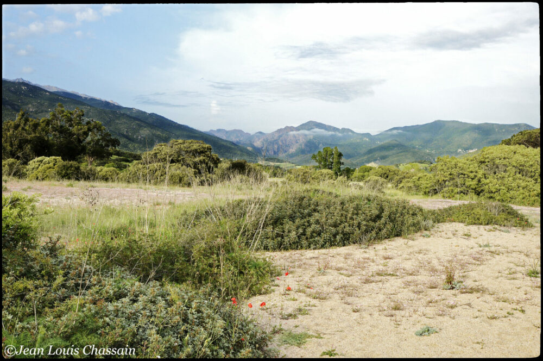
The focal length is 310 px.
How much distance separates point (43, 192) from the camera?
33.8 ft

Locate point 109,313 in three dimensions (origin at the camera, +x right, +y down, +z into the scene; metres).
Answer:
(-1.23, 1.01, 2.37)

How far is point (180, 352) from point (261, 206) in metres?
5.74

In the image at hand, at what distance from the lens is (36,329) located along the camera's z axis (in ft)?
6.74

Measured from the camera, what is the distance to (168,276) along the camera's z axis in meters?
3.90

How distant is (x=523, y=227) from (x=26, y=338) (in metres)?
10.9

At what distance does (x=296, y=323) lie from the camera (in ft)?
11.4

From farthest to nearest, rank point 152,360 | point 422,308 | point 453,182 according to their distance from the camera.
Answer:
point 453,182 → point 422,308 → point 152,360

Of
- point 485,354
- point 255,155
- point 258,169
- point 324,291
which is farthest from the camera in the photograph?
point 258,169

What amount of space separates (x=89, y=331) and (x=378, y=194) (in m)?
9.55

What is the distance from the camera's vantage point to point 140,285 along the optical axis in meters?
2.84

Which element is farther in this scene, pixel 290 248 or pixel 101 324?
pixel 290 248

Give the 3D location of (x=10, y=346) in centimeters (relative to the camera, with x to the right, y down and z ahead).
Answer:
(-145, 92, 174)

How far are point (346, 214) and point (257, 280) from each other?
13.1 ft

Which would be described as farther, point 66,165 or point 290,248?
point 66,165

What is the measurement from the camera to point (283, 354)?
2756 millimetres

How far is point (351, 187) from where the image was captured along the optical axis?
440 inches

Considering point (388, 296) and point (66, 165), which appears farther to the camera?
point (66, 165)

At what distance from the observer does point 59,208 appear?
277 inches

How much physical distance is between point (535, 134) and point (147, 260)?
27515 mm

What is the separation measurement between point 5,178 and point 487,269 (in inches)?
676

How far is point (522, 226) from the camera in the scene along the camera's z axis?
8.79 metres

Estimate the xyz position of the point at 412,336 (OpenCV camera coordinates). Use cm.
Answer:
(141, 155, 312)
